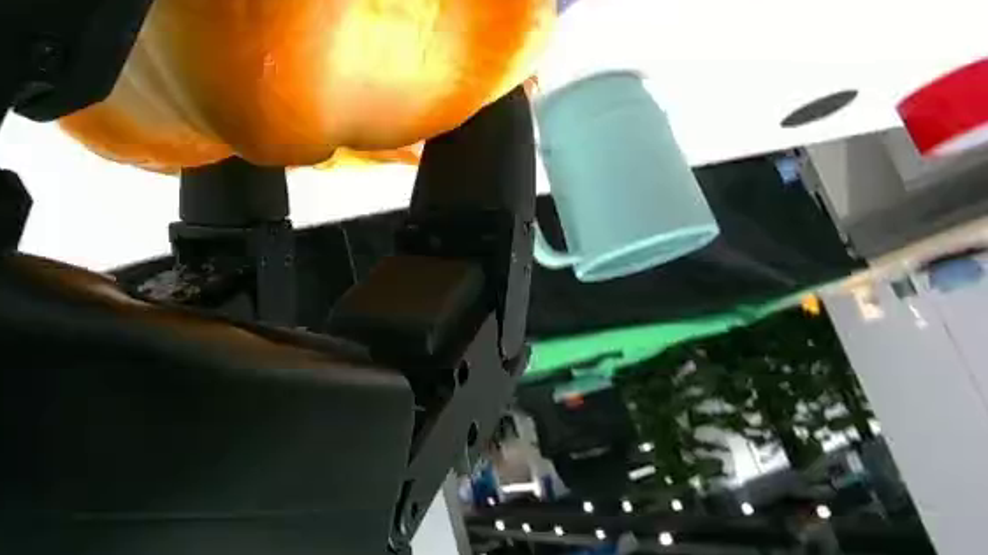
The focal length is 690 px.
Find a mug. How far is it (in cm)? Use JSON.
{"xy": [633, 213], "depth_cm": 34.0}
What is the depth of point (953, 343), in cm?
202.6
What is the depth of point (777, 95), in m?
0.470
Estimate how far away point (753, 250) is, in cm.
92.0
